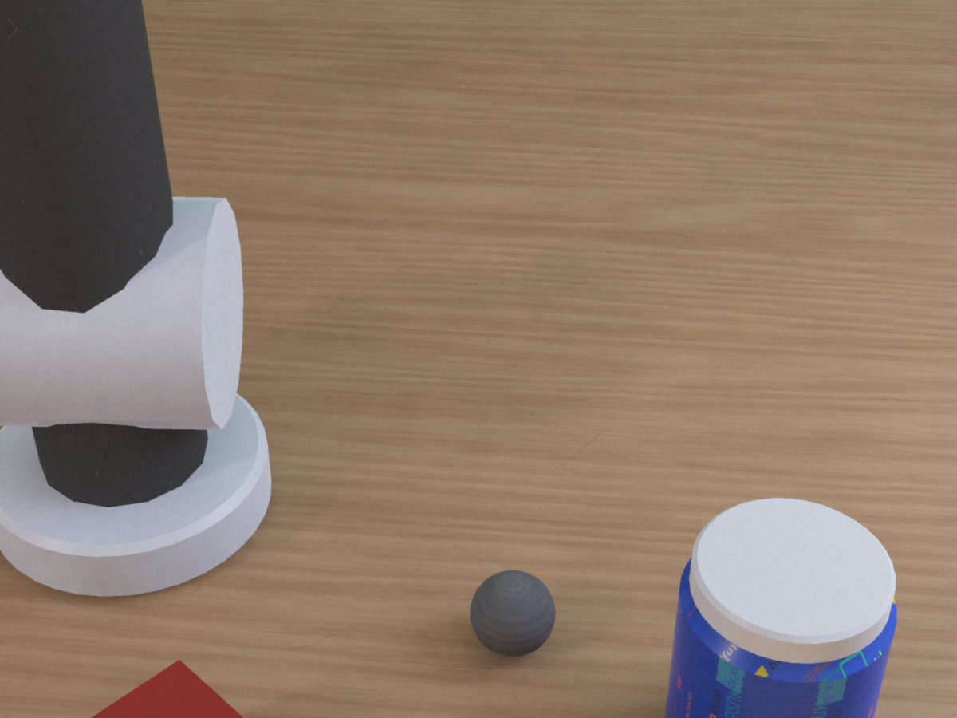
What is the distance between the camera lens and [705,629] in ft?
2.018

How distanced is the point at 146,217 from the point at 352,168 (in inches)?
16.18

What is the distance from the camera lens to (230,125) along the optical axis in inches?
44.44

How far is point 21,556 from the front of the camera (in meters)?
0.764

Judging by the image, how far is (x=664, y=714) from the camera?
711mm

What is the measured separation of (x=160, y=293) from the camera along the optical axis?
2.267 ft

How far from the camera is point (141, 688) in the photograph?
65.6cm

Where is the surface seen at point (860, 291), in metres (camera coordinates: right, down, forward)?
(0.235, -0.041, 0.969)

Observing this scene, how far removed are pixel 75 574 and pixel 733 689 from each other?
32.5 centimetres

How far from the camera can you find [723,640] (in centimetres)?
60.9

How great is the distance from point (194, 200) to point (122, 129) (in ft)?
0.289

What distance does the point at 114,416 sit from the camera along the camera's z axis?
720mm

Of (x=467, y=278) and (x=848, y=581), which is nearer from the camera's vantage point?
(x=848, y=581)

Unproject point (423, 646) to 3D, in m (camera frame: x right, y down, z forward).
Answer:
(-0.026, 0.135, 0.742)

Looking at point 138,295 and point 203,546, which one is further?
point 203,546

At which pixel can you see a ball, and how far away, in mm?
(512, 613), 712 mm

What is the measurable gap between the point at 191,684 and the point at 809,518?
26.5 cm
